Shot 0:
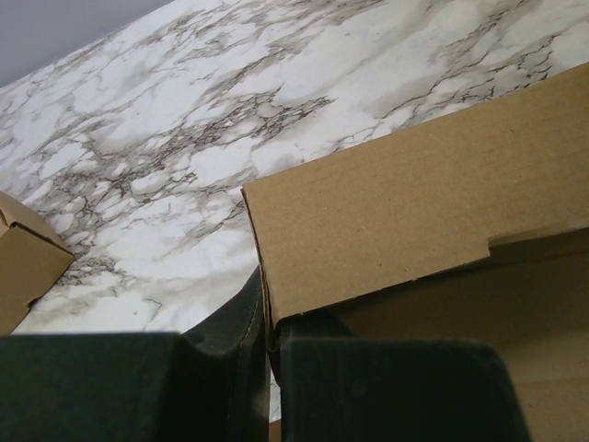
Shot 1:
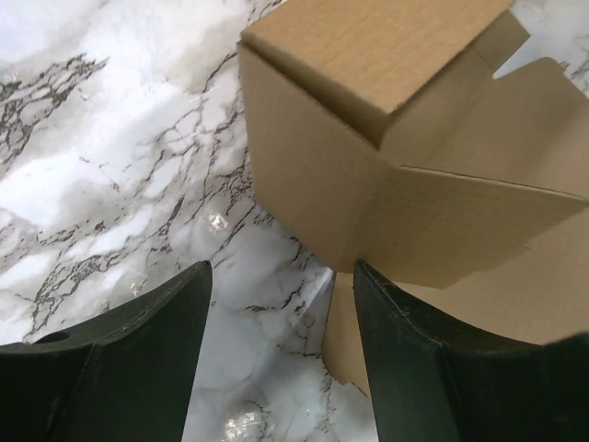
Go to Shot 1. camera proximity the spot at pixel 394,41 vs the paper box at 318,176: The spot at pixel 394,41.
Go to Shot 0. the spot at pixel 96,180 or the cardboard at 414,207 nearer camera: The cardboard at 414,207.
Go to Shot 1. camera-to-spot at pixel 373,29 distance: 9.1 cm.
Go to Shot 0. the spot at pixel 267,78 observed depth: 32.2 cm.
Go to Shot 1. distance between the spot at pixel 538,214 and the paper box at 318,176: 6.5 cm.
